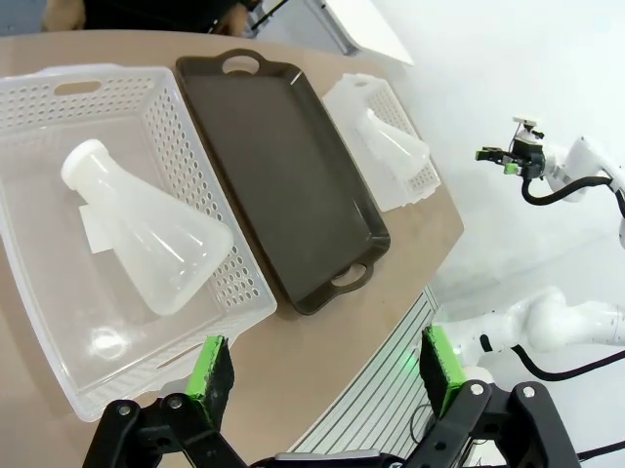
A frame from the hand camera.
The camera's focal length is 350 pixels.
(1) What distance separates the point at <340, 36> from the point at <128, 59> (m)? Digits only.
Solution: 1.028
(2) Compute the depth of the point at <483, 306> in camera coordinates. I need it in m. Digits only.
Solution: 1.677
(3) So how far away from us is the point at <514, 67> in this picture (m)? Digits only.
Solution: 1.241
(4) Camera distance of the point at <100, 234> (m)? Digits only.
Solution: 0.303
